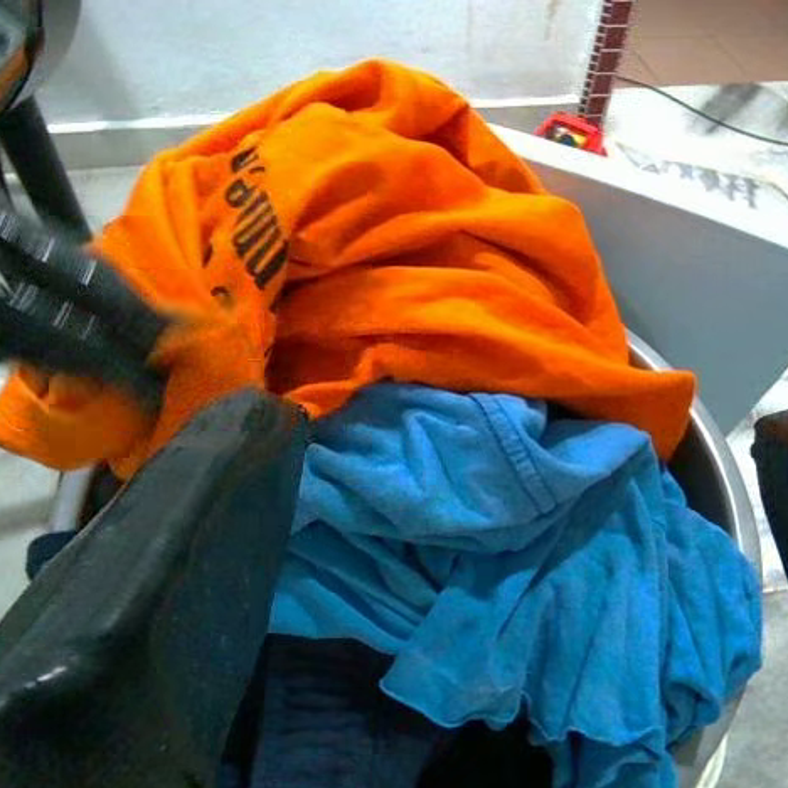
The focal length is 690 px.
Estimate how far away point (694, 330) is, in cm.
41.5
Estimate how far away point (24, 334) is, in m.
0.192
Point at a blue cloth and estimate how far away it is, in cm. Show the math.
Location: (511, 548)
Edge pixels: (433, 719), (612, 425)
Size in pixels = √((612 - 433)² + (719 - 425)²) = 344 px
Real size ≈ 12.3 cm
Depth = focal length · real size / size in pixels = 690 · 12.3 / 344 = 24.7 cm
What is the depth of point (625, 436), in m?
0.261
